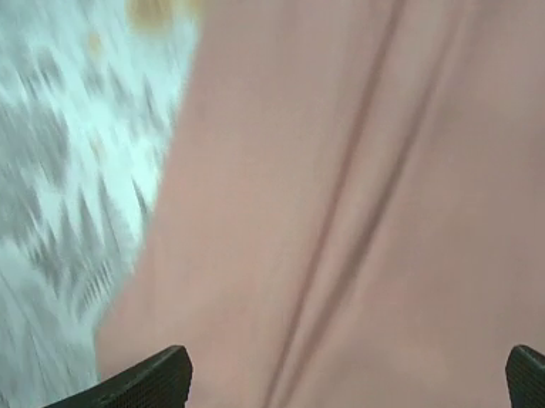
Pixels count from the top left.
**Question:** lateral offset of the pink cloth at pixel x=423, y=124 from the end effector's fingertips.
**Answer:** right 0.033 meters

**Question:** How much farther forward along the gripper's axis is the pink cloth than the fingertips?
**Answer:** roughly 0.142 meters

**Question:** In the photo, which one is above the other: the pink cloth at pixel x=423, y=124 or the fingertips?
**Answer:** the pink cloth at pixel x=423, y=124

